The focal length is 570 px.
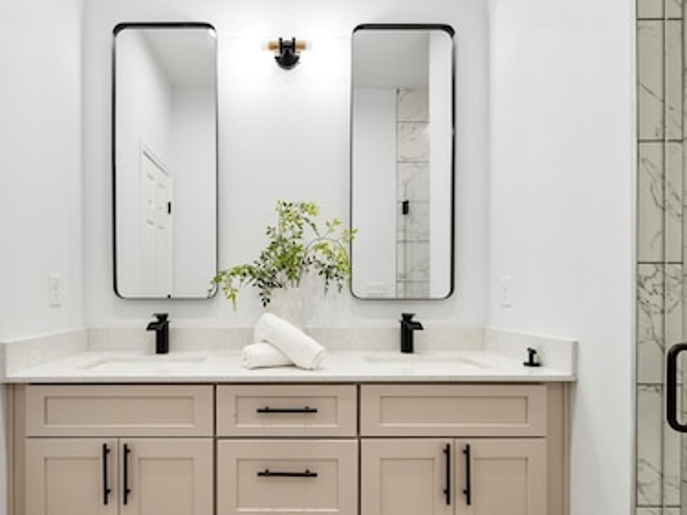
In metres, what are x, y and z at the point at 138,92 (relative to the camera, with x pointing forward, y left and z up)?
(2.41, 0.89, 0.71)

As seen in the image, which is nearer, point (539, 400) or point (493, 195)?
point (539, 400)

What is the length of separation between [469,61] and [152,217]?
1.53 metres

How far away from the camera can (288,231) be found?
2454mm

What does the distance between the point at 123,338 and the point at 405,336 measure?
120 cm

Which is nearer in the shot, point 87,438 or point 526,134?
point 87,438

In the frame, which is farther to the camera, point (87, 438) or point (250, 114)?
point (250, 114)

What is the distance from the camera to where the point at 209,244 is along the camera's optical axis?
2409mm

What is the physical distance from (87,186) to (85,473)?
123cm

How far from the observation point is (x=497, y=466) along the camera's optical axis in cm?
186

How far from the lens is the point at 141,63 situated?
2418mm

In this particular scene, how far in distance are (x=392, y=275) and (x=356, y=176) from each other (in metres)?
0.46

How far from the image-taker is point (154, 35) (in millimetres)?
2416

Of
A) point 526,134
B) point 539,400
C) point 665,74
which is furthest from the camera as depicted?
point 526,134

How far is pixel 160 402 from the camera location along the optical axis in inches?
69.1

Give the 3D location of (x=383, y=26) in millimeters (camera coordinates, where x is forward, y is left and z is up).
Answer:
(2509, -162, 986)

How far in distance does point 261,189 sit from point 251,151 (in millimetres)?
173

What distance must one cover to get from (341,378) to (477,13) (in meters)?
1.73

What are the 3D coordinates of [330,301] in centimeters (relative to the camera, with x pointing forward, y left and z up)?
(248, 6, -20)

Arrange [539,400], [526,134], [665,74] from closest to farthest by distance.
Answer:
[665,74] < [539,400] < [526,134]

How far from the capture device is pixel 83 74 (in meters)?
2.37

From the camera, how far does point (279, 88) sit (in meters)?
2.49

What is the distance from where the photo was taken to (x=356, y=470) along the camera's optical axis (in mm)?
1809
